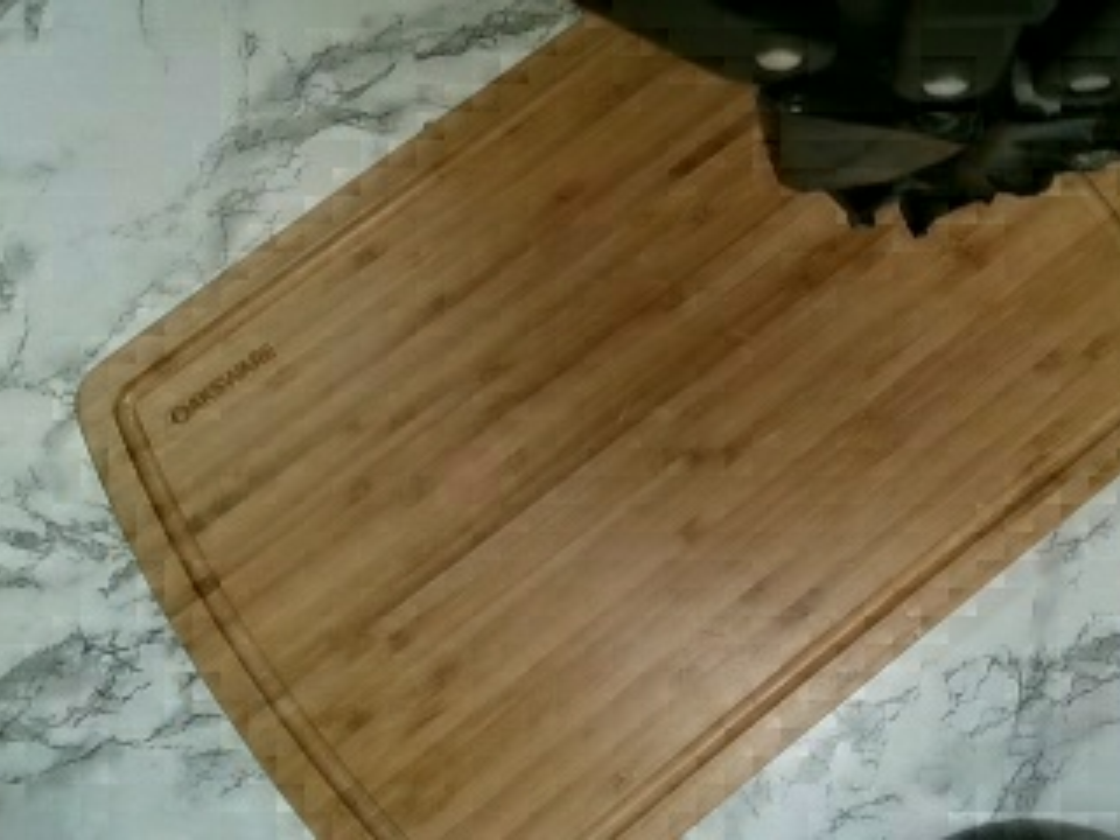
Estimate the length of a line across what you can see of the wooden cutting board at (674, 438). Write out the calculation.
Real size ≈ 29.5 cm
Endpoints: (442, 118), (855, 688)
Size in the image = sqrt((855 - 442)^2 + (688 - 118)^2) = 704 px
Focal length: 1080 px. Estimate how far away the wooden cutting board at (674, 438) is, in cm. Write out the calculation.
Depth = focal length * real size / size in the image = 1080 * 29.5 / 704 = 45.3 cm
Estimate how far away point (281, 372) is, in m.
0.449
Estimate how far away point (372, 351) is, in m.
0.448
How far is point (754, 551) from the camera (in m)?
0.427
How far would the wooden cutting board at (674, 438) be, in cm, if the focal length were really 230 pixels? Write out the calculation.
Depth = focal length * real size / size in the image = 230 * 29.5 / 704 = 9.6 cm
